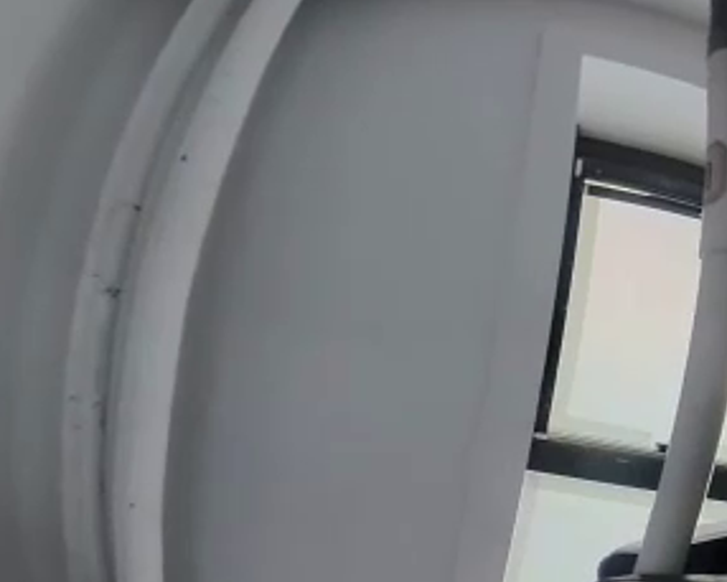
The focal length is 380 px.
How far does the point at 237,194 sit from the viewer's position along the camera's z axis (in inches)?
35.96

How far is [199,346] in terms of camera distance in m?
0.857

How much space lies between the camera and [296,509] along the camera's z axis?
2.295 feet

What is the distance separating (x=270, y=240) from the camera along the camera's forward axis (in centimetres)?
85.3

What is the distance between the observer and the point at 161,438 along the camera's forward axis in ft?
2.009

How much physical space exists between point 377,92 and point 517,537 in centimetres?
113.0

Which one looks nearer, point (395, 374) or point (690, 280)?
point (395, 374)

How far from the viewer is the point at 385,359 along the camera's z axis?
0.709m

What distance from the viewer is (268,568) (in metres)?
0.691

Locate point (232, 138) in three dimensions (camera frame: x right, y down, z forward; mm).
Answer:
(-240, -281, 723)

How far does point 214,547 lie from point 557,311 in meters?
1.000

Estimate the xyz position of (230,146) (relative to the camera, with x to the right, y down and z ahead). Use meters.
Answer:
(-0.242, -0.265, 0.720)

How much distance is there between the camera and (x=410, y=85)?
2.764 ft

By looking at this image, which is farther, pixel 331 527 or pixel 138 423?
pixel 331 527

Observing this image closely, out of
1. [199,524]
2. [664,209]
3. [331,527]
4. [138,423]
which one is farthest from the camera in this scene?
[664,209]

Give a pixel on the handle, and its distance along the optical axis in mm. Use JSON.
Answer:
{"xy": [705, 311], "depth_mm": 107}

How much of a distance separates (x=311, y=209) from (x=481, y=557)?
769mm

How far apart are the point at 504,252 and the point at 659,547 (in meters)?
0.633
